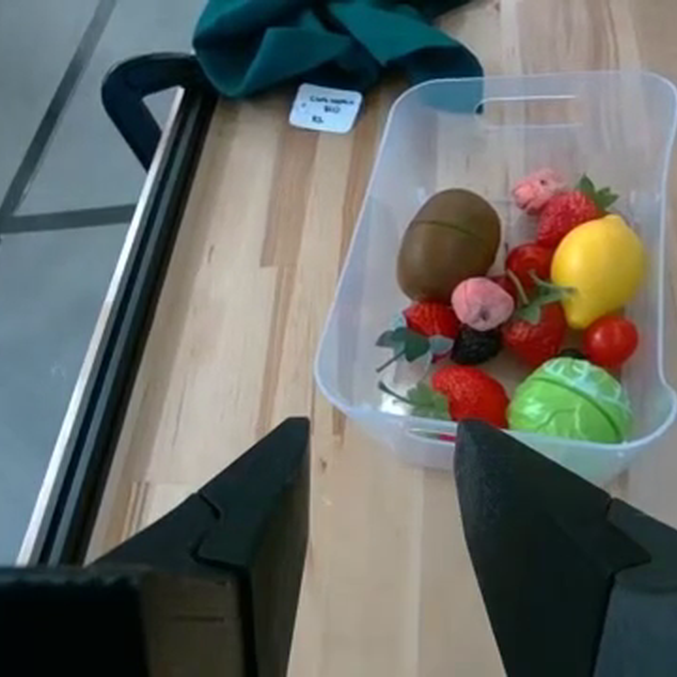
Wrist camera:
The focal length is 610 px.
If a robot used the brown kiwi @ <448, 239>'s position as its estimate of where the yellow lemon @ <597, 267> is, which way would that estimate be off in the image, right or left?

left

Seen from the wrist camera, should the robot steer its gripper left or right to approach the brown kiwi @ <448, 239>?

right

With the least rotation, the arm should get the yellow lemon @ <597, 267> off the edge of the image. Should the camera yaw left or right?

left

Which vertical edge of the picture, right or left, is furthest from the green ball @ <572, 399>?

left

